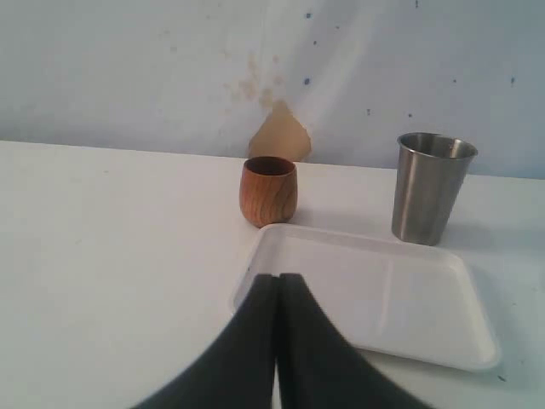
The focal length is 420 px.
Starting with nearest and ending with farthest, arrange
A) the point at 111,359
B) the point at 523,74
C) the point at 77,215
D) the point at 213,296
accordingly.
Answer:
the point at 111,359
the point at 213,296
the point at 77,215
the point at 523,74

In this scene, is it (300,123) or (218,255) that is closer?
(218,255)

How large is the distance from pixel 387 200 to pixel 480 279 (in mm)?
197

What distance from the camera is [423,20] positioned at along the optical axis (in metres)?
0.637

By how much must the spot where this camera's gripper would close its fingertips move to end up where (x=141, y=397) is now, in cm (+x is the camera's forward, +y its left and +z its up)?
(18.8, 9.5, -12.2)

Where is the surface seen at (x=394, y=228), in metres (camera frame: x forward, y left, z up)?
(0.522, -0.154, -0.053)

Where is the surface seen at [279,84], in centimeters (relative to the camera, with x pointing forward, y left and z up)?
(71.5, -1.5, 17.2)

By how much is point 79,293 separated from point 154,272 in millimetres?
72

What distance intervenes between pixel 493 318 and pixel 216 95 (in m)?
0.539

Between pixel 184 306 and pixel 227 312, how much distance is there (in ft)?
0.137

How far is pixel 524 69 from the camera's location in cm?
65.6

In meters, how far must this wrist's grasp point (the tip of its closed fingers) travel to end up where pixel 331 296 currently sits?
0.305

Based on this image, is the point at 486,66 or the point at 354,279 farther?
the point at 486,66

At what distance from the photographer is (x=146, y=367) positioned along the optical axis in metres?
0.331

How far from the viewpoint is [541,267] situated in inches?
18.74

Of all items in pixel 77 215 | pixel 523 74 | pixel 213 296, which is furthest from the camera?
pixel 523 74

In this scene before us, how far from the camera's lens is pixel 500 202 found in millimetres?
634

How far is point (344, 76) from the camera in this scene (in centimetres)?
69.4

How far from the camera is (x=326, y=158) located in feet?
2.546

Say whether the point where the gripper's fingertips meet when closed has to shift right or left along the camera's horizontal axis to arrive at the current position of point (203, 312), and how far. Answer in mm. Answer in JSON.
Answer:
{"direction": "left", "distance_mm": 64}

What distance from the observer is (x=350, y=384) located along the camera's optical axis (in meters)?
0.066

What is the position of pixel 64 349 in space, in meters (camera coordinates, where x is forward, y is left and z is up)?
(0.343, 0.168, -0.133)

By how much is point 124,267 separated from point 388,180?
440 millimetres

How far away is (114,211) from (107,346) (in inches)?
9.34

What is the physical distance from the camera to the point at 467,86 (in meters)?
0.680

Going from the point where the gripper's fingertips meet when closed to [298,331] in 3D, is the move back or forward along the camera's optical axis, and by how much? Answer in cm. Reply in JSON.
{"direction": "back", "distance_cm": 3.5}

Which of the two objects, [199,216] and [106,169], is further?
[106,169]
